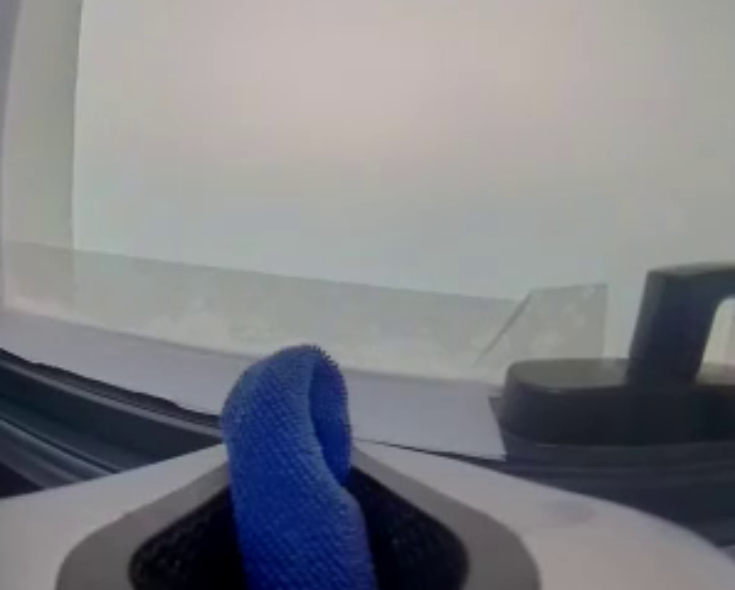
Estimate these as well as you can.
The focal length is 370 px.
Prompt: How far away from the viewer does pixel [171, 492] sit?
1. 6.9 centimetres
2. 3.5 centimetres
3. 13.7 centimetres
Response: 1. 6.9 centimetres

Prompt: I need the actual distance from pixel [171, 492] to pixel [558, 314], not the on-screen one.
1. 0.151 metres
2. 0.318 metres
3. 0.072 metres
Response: 1. 0.151 metres

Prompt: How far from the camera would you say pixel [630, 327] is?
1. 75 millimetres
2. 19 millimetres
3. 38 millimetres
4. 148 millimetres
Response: 4. 148 millimetres

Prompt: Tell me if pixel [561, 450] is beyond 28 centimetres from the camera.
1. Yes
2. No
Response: 2. No

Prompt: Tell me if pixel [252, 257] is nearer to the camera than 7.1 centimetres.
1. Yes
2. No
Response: 2. No

